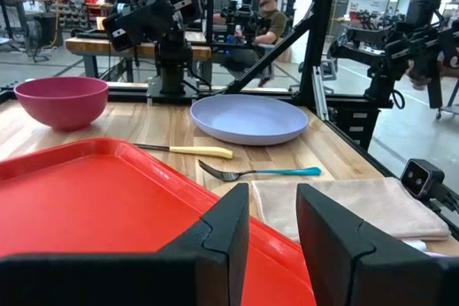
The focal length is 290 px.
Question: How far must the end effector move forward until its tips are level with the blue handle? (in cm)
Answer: approximately 34.0 cm

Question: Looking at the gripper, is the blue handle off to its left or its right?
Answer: right

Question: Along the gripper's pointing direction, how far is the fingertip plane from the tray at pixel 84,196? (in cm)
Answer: approximately 22.9 cm

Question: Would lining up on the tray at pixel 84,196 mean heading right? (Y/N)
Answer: N

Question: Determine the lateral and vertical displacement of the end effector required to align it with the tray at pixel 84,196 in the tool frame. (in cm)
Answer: 22.6 cm to the left, 12.9 cm down

